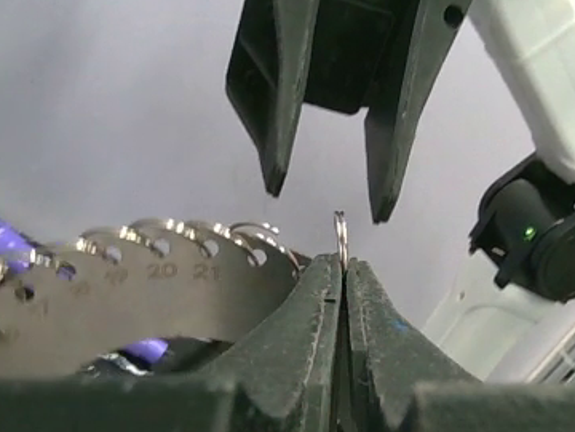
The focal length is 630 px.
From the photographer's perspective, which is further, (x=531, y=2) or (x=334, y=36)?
(x=531, y=2)

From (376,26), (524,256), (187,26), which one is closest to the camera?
(376,26)

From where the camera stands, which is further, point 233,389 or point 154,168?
point 154,168

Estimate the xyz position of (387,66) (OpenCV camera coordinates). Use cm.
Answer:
(4.1, -6.1, 25.2)

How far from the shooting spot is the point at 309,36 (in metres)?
0.22

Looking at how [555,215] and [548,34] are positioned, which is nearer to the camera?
[548,34]

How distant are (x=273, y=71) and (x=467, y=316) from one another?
29.5cm

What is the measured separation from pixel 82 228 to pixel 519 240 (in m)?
0.55

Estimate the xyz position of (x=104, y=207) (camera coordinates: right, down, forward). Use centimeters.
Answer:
(-21.8, -1.1, 77.7)

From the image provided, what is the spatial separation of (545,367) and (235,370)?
2.565 ft

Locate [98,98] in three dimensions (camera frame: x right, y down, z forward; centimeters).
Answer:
(-21.5, -13.5, 73.6)

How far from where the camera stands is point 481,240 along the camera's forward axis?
46.6cm

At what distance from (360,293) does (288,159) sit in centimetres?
10.1

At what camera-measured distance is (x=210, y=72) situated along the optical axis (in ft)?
2.38

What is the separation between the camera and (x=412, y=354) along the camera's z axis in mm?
87

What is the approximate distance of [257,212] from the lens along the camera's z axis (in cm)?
77.5

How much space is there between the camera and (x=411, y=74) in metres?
0.22

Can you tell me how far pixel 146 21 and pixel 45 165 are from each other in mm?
209

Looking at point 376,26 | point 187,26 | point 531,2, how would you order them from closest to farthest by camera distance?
point 376,26, point 531,2, point 187,26

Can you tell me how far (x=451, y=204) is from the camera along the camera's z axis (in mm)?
762

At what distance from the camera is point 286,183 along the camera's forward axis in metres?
0.76

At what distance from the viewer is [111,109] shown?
0.74 meters

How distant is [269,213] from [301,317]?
0.67 m
